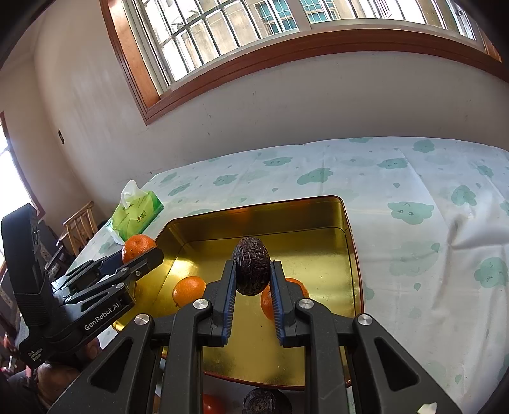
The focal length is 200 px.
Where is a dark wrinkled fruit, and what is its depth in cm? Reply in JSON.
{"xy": [251, 258], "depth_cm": 11.5}
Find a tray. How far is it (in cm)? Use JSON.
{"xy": [306, 233], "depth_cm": 23.3}
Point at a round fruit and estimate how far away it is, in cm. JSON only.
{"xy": [136, 245], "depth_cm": 17.4}
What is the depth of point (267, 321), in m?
0.166
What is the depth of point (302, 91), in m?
0.463
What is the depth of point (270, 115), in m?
0.552
